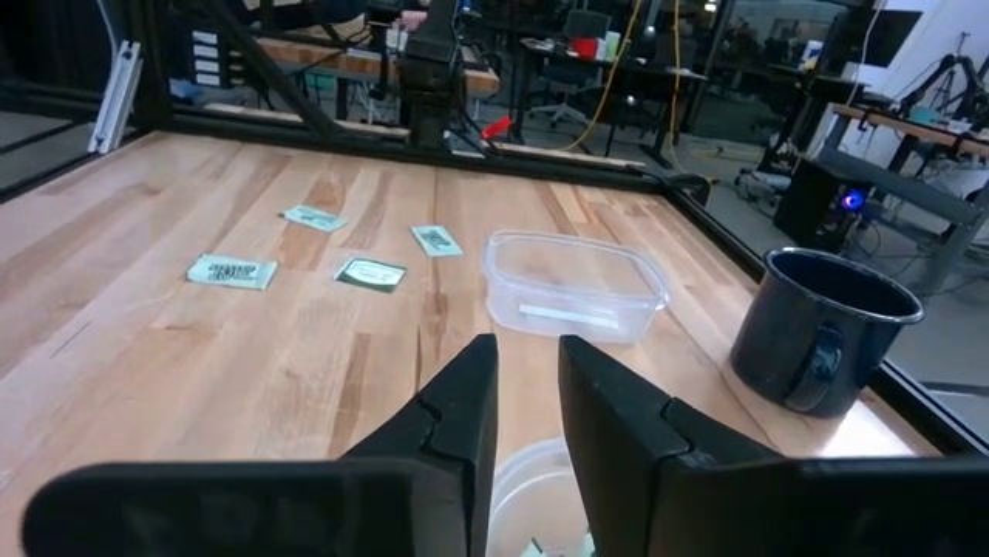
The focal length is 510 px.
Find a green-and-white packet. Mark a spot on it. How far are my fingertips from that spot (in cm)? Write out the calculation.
Where the fingertips would meet: pixel (538, 365), depth ≈ 10.9 cm
Green-and-white packet: pixel (221, 271), depth ≈ 39.6 cm
Forward = object depth - fingertip depth = 39.6 - 10.9 = 28.7 cm
Right of the fingertips ≈ -22.2 cm
Down from the fingertips ≈ -2.5 cm
Total distance = sqrt(forward^2 + right^2 + down^2) = sqrt(28.7^2 + (-22.2)^2 + (-2.5)^2) = 36.4 cm
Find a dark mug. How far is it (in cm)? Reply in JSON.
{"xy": [829, 314], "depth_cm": 31.6}
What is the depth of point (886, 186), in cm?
286.4
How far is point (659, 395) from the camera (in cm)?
7.7
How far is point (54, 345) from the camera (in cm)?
29.6
